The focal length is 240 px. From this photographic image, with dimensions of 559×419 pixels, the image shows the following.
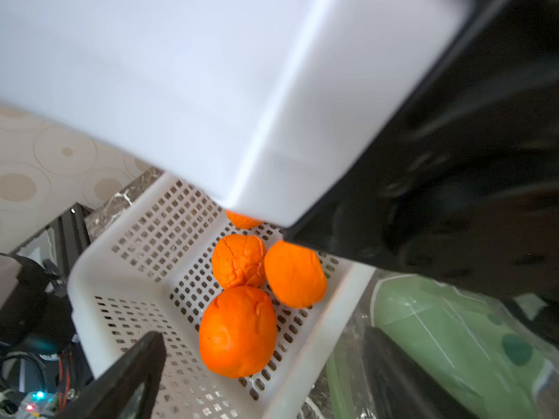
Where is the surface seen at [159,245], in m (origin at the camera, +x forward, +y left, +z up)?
(0.300, 0.161, -0.044)

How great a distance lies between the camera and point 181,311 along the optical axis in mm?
294

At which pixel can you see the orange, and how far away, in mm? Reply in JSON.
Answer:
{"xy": [237, 330], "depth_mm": 199}

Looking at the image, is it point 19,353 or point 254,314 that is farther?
point 19,353

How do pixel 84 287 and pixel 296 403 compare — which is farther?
pixel 84 287

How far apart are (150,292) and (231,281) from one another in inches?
5.16

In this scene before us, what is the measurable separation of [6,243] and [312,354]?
2.212ft

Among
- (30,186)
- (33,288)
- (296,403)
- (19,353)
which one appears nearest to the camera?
(296,403)

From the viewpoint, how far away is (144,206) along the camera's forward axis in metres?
0.280

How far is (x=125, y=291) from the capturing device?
0.864 ft

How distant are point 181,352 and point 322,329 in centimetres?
16.6

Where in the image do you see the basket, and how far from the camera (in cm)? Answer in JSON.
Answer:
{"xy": [102, 261], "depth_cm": 25.2}

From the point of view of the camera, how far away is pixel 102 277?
24.8 centimetres

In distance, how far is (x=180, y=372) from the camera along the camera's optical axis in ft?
0.688

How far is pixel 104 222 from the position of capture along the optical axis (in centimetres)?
44.3

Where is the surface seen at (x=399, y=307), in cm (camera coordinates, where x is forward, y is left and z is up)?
(21.6, -10.5, -8.1)

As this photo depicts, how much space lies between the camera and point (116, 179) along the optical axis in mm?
544

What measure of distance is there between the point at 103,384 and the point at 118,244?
24.8 centimetres

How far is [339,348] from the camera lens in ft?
0.778
